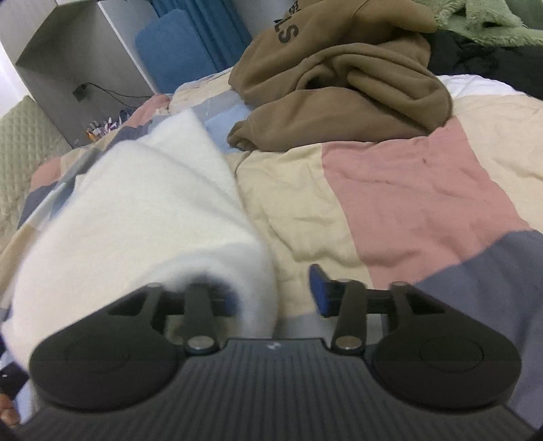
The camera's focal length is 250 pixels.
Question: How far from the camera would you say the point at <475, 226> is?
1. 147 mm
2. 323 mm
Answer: 1

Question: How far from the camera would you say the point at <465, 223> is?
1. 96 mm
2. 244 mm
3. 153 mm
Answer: 3

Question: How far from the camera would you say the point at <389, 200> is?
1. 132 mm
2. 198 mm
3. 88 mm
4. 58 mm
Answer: 2

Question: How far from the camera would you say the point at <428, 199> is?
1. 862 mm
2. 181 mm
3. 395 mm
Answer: 2

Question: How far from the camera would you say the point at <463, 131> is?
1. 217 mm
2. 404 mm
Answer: 1

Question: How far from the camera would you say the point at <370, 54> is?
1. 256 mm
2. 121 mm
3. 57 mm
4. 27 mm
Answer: 1

